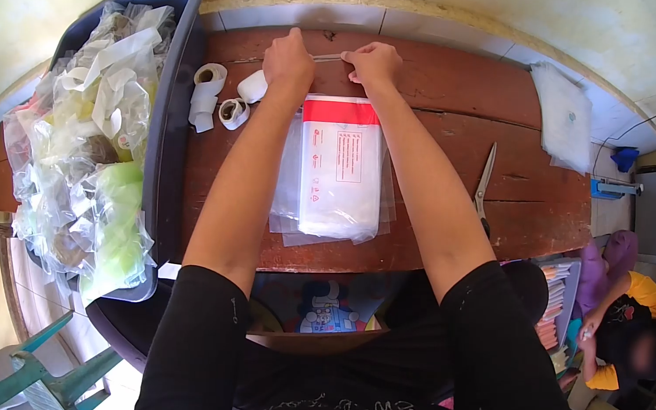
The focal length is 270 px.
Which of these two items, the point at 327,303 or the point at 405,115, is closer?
the point at 405,115

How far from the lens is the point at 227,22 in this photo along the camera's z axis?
39.7cm

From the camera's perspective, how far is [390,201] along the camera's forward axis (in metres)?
0.42

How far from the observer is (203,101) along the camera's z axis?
373 mm

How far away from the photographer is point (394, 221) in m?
0.42

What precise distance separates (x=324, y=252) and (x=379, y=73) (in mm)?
280

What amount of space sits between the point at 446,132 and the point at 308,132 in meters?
0.24

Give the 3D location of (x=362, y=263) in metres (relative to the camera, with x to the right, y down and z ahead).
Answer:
(0.056, 0.093, 0.421)

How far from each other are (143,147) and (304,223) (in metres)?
0.25

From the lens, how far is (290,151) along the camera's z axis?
1.342 ft

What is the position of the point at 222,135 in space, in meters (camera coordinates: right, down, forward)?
(-0.173, -0.115, 0.411)

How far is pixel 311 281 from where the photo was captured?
69.6 cm

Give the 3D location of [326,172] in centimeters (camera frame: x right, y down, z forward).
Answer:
(-0.2, -4.8, 40.1)

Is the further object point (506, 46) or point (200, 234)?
point (506, 46)

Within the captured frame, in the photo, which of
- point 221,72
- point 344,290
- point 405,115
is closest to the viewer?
point 405,115

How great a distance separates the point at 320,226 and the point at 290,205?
0.06 metres

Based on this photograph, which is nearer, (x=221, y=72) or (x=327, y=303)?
(x=221, y=72)

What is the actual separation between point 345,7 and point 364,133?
242mm

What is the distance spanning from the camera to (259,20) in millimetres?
403

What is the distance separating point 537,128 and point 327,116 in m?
0.46

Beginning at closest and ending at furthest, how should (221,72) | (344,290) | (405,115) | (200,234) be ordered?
(200,234), (405,115), (221,72), (344,290)

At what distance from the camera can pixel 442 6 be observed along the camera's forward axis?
378 mm

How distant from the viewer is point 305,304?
704 millimetres
